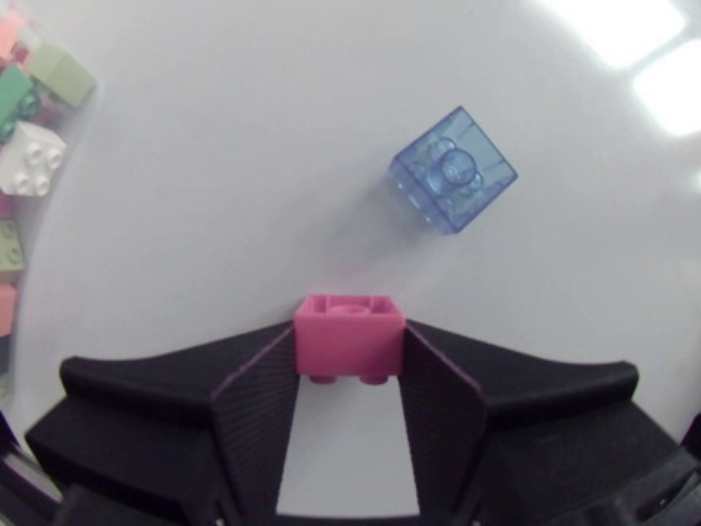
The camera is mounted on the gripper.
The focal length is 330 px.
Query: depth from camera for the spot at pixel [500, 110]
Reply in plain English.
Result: Roughly 12.0 cm from the viewpoint.
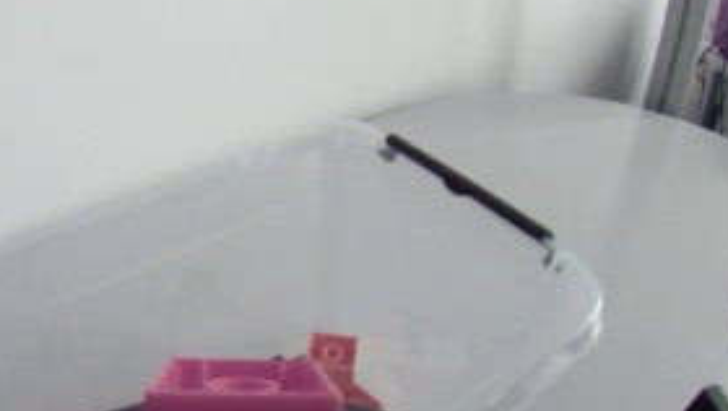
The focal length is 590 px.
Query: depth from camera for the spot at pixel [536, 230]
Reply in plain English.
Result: Roughly 25.9 cm from the viewpoint.
